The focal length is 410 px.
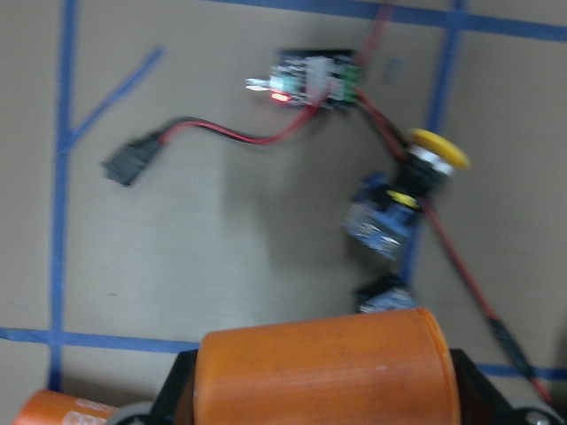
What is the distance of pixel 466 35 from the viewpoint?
264 mm

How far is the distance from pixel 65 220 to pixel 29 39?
0.384 feet

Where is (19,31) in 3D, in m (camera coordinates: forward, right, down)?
(0.256, -0.167, -0.115)

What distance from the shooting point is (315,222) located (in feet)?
0.93

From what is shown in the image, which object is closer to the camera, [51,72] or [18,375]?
[51,72]

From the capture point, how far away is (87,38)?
25.8 cm

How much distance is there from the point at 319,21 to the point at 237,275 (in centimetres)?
17.6

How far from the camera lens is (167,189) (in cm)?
27.5

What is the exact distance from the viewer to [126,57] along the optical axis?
261mm

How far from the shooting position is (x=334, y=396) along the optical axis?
0.12 metres

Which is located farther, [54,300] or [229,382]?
[54,300]

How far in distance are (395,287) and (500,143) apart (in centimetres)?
12.0

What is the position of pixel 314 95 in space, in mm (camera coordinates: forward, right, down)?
(257, 18, -74)

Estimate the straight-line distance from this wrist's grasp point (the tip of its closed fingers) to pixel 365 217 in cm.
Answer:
11.2

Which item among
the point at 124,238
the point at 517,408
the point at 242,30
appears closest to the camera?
the point at 517,408

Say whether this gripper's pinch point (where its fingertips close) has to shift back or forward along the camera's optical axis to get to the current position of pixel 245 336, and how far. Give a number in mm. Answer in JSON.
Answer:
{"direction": "back", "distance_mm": 23}

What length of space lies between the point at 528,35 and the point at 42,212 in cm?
34.1

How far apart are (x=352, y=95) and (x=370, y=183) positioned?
0.06 m

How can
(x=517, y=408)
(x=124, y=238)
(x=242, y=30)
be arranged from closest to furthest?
1. (x=517, y=408)
2. (x=242, y=30)
3. (x=124, y=238)

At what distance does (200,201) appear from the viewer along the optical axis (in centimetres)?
27.7

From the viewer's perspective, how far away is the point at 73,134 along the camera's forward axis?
0.878 feet

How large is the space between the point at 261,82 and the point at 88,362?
0.757ft

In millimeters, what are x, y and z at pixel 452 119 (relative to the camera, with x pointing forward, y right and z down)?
(273, 110, -63)

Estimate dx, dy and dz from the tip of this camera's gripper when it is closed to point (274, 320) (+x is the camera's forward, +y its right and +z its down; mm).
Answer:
(133, -21, 18)

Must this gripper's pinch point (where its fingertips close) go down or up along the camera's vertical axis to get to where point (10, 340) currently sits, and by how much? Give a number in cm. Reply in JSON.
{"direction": "down", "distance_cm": 3.2}

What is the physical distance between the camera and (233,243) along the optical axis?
0.28 m
